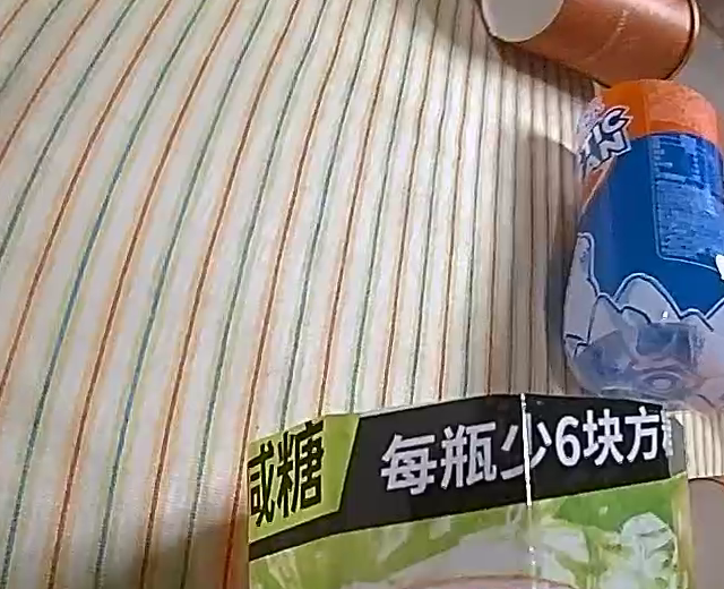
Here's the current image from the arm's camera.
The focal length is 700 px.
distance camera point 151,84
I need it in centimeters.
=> ~17.8 centimeters
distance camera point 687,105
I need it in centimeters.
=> ~25.3 centimeters
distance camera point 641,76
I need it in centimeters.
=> ~30.1 centimeters
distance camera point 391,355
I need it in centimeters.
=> ~19.4 centimeters
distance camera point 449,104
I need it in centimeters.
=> ~25.7 centimeters
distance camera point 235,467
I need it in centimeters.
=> ~15.3 centimeters
